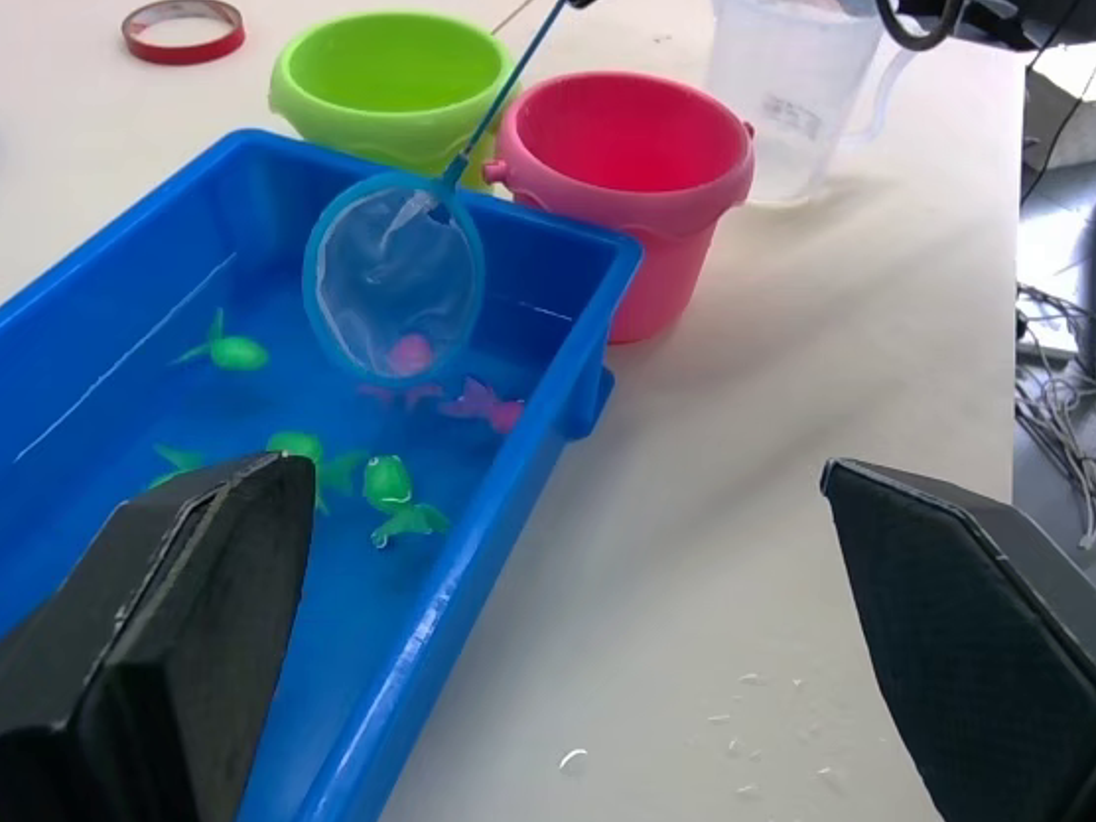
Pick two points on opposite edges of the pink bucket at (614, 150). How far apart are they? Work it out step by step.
True span ≈ 11.2 cm
Opposite edges: (558, 77), (701, 263)
Apparent span = √((701 − 558)² + (263 − 77)²) = 235 px
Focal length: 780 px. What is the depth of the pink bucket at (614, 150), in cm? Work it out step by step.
Distance = focal length × true span ÷ apparent span = 780 × 11.2 ÷ 235 = 37.2 cm
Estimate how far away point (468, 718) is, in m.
0.26
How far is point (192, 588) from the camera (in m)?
0.06
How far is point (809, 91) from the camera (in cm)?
42.9
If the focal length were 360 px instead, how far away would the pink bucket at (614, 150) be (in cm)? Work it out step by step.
Distance = focal length × true span ÷ apparent span = 360 × 11.2 ÷ 235 = 17.2 cm
